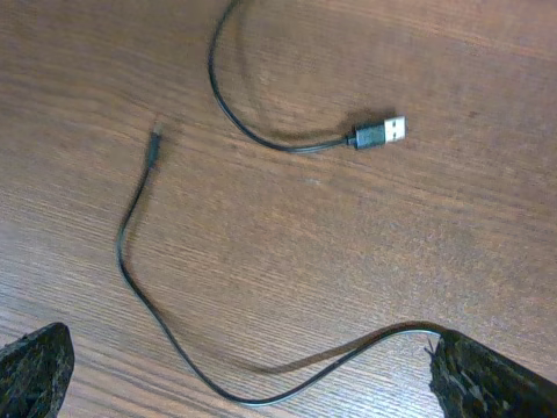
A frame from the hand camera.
The spot at pixel (x=533, y=187) has a depth from the camera of 23 centimeters.
The distance between the lens and the spot at pixel (x=407, y=221) is 23 centimeters.
As far as I can tell, the spot at pixel (x=463, y=253) is 23 centimeters from the camera.
The picture puts the spot at pixel (x=375, y=85) at a depth of 23 centimeters.
